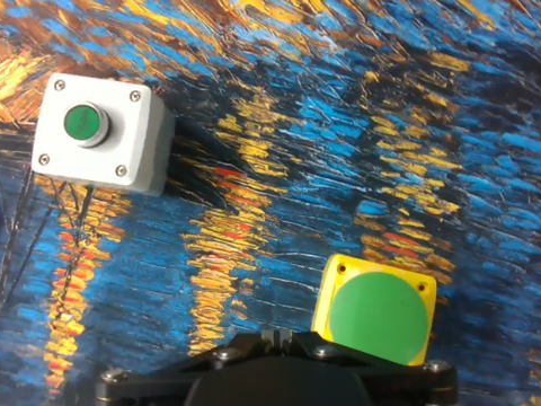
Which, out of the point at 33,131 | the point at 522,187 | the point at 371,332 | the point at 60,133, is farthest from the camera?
the point at 33,131

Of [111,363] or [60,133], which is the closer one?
[60,133]

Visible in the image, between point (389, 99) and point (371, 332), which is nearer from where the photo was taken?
point (371, 332)

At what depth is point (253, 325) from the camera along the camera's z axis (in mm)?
402

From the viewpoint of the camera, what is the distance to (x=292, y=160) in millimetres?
412

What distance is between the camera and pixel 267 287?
403 millimetres

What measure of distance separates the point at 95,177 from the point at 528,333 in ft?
1.110

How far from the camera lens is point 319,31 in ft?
1.384

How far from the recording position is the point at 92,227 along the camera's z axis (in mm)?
417

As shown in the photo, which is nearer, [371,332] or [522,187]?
[371,332]

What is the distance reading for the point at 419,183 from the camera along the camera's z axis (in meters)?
0.404

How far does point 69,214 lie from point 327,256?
0.693ft

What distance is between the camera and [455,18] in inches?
16.39

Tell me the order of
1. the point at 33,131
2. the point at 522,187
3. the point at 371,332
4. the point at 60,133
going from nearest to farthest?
the point at 371,332
the point at 60,133
the point at 522,187
the point at 33,131

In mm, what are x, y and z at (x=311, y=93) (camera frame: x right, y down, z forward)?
(34, -91, 417)

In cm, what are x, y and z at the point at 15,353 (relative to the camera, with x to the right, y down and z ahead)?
(-20.1, 11.8, 41.0)

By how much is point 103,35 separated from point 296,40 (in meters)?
0.163

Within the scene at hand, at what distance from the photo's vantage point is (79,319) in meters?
0.410

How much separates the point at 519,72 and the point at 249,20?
22.5cm

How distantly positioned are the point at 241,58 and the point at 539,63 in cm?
24.3

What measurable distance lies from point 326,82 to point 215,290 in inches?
7.51

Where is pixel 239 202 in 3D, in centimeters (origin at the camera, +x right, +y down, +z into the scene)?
(-2.5, 0.0, 41.1)

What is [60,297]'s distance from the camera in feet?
1.354
